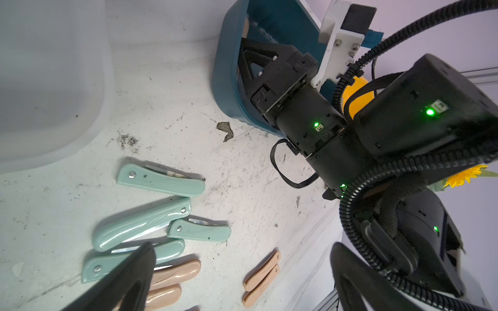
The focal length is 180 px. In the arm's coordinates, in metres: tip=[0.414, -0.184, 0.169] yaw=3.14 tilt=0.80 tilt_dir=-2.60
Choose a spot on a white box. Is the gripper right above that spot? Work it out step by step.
White box: pixel (41, 67)
Where the gripper would land: (164, 192)
Gap right in the image ≈ -0.085 m
Gap up in the image ≈ 0.111 m
Image right, in the arm's axes = (cos(yaw), sin(yaw)) = (cos(3.14), sin(3.14)) = (-1.000, 0.002)
Image up, in the arm's axes = (-sin(yaw), cos(yaw)) = (-0.002, -1.000)
Move = gap right × image right + gap up × image up = -0.085 × (-1.000, 0.002) + 0.111 × (-0.002, -1.000) = (0.085, -0.111) m
Target = tip + move = (0.414, -0.184) + (0.085, -0.111) = (0.499, -0.295) m
Length of the move = √(0.085² + (-0.111)²) = 0.140 m
Lined up (within 0.02 m)? 0.140 ≥ 0.02, so no
